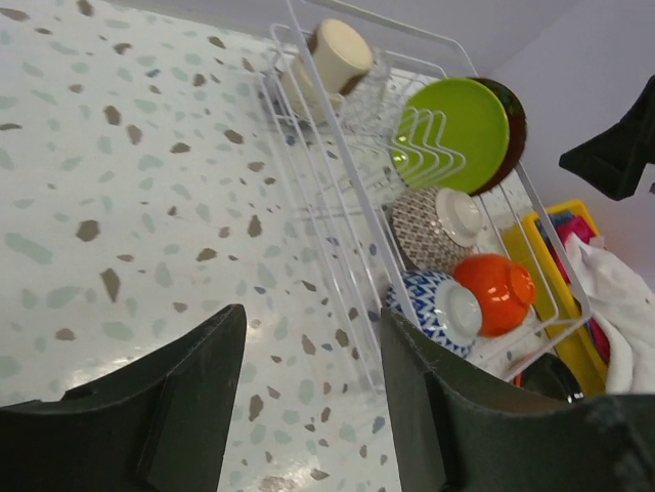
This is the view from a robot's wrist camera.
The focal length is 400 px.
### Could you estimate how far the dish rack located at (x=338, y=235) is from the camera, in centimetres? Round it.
It's roughly 44 cm from the lens.

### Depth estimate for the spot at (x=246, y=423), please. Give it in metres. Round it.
Around 0.31 m.

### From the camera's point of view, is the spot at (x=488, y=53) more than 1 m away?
no

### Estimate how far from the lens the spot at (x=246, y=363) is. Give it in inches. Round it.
It's 13 in away.

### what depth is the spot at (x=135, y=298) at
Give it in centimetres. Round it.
Maybe 30 cm.

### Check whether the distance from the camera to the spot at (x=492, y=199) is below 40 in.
yes

